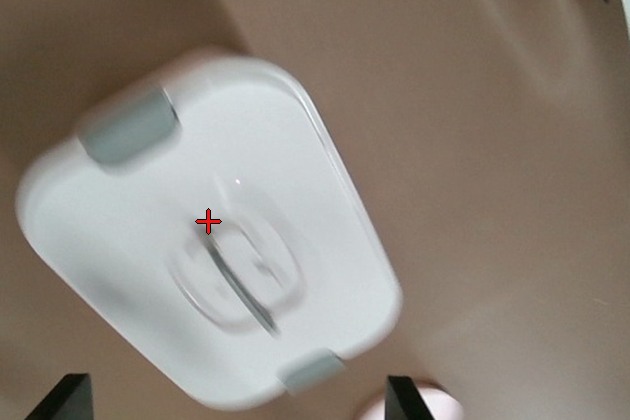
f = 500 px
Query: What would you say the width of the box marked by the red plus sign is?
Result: 9.3 inches
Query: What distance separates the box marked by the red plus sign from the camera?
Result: 15.3 inches
